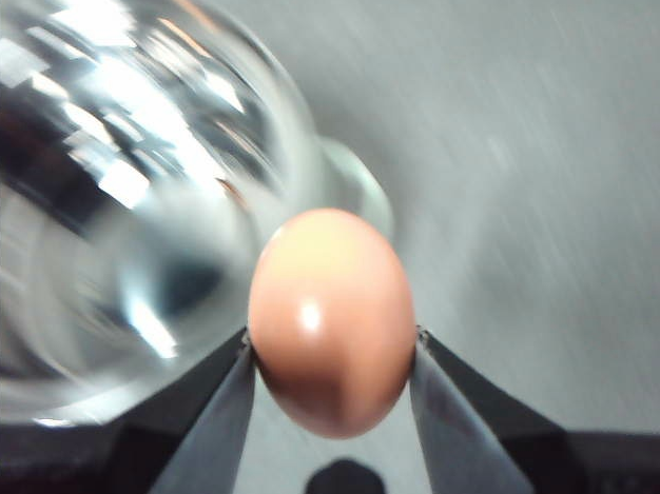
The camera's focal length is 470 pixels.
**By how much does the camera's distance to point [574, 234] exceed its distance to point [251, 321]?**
The gap is 0.221 m.

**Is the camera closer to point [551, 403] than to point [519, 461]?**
No

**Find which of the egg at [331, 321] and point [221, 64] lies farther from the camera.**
point [221, 64]

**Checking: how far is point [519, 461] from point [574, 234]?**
Best guess: 0.305 m.

